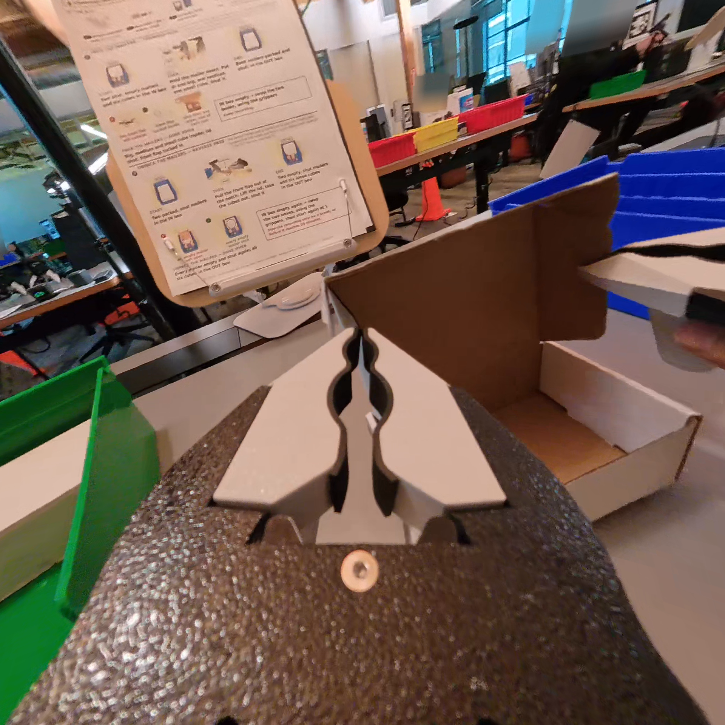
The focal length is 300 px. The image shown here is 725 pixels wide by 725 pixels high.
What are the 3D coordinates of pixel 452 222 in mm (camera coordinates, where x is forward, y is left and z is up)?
(3074, -910, 1410)

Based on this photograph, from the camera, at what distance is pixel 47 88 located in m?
3.88

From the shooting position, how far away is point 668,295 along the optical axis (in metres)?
0.14

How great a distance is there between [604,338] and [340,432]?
332mm

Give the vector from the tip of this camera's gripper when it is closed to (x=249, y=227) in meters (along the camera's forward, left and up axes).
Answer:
(0.267, 0.156, 0.171)

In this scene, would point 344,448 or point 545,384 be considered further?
point 545,384

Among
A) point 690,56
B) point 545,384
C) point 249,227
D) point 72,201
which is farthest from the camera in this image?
point 690,56

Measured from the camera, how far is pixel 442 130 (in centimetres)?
172.5

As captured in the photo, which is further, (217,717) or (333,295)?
(333,295)

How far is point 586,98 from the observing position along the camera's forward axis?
8.978 ft

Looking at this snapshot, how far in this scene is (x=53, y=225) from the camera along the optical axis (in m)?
4.28

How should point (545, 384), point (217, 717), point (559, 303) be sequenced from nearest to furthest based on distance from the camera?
point (217, 717), point (559, 303), point (545, 384)

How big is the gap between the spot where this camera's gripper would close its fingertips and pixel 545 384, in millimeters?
176

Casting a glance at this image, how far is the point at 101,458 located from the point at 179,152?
1.316 feet

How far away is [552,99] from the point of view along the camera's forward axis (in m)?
2.94

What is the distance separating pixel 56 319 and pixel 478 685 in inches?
80.40

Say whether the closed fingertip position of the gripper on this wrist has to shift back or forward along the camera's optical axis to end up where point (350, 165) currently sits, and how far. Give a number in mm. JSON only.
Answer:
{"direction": "forward", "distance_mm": 280}

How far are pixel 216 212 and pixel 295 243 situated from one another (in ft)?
0.36

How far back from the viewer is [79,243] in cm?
231.2

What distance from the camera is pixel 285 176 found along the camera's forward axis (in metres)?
0.42

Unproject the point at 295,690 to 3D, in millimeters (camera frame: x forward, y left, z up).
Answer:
(39, 9, -42)

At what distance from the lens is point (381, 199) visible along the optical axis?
0.44 meters

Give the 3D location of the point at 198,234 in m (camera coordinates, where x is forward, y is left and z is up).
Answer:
(0.414, 0.224, 0.174)

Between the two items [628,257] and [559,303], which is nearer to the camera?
[628,257]

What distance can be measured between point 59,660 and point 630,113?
4.27 m

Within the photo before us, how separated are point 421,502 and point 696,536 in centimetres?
20.7

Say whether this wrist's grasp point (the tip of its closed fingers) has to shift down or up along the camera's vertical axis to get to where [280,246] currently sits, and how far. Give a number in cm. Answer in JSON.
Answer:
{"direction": "up", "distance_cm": 14.8}
